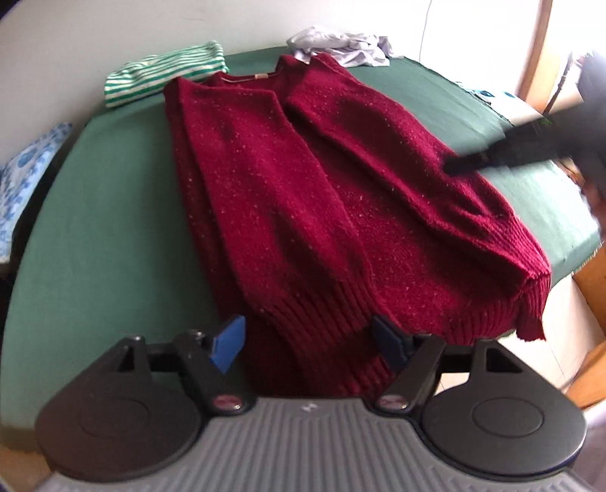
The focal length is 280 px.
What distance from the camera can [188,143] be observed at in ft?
0.908

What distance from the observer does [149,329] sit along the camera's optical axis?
0.578 ft

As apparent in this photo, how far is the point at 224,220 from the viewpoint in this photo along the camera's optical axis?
203 mm

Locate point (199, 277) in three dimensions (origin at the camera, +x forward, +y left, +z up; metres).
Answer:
(0.202, 0.085, -0.015)

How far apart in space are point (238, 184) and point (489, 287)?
21.2 centimetres

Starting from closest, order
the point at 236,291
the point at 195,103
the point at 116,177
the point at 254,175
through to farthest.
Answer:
1. the point at 236,291
2. the point at 254,175
3. the point at 116,177
4. the point at 195,103

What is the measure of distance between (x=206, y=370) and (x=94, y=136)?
0.506 metres

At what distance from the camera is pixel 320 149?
0.279 metres

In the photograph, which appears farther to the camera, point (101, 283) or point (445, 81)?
point (445, 81)

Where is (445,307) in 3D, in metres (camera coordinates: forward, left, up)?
(0.171, -0.087, -0.033)

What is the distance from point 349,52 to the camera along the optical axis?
48.2cm

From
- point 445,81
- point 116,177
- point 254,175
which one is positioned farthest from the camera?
point 445,81

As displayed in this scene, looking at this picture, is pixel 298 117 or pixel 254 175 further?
pixel 298 117

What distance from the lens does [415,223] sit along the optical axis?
216mm

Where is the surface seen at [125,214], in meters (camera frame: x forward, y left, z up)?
(0.241, 0.191, 0.044)

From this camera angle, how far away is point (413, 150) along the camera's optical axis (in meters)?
0.252

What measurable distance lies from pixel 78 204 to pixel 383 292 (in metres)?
0.350

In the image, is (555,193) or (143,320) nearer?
(143,320)

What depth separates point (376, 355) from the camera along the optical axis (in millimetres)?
140

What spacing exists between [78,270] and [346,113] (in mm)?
335

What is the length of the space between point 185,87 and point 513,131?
0.433m

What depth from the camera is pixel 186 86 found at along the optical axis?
35.4cm

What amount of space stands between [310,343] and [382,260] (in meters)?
0.082
